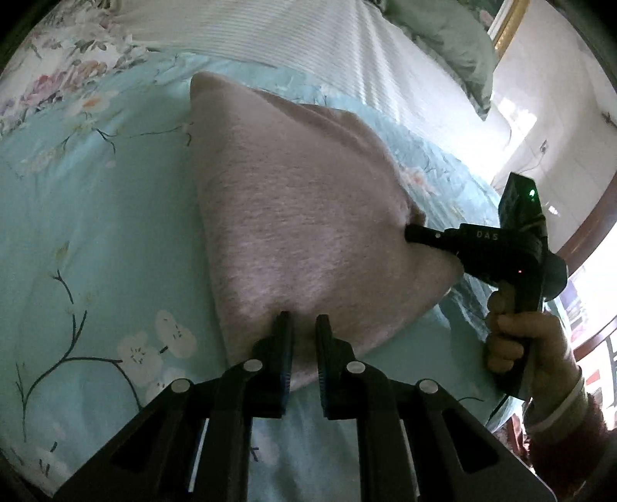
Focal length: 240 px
**Question:** At what distance from the camera does the point at column 176, row 111 appear?
[A] 0.324 m
[B] 0.224 m
[C] 0.675 m
[D] 0.468 m
**Answer:** [B]

**Question:** At what distance from the camera does the point at column 232, row 203 appear?
[A] 0.124 m
[B] 0.058 m
**Answer:** [A]

**Question:** At what distance from the camera does the point at column 311, row 299 appear?
[A] 0.219 m
[B] 0.127 m
[C] 0.378 m
**Answer:** [B]

